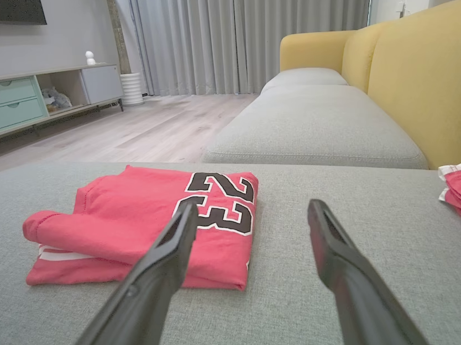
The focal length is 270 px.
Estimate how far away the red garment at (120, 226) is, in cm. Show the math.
True size ~ 21.5 cm
Edges: (24, 224), (252, 229)
Apparent size = sqrt((252 - 24)**2 + (229 - 224)**2) = 228 px
Depth = focal length * true size / apparent size = 270 * 21.5 / 228 = 25.5 cm
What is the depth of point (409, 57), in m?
0.845
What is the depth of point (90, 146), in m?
1.920
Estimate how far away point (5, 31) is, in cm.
203.7
